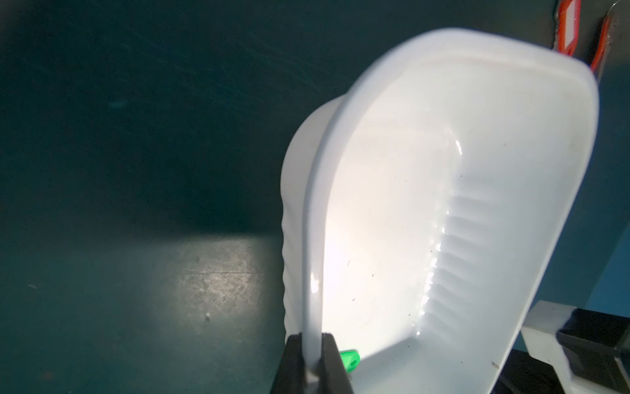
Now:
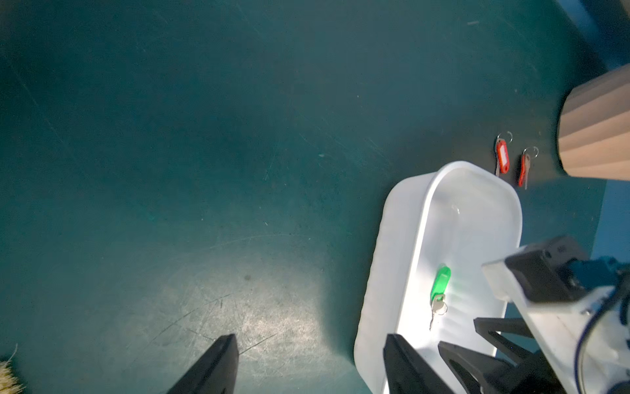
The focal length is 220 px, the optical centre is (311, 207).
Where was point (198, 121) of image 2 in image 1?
out of view
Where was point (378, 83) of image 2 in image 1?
out of view
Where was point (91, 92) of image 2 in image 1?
out of view
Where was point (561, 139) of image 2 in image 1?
out of view
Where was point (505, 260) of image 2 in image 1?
moved
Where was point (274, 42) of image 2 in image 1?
out of view
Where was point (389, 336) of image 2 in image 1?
on the gripper
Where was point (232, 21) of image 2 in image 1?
out of view
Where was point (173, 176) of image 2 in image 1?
out of view
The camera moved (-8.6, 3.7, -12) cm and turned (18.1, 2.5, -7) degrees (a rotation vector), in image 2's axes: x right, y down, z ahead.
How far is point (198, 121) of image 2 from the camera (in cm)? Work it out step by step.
Same point in image 1: out of view, so can't triangulate
Depth by eye ≈ 17.0 cm
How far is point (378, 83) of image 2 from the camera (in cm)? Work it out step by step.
Same point in image 1: out of view, so can't triangulate
Depth by eye ≈ 23.2 cm
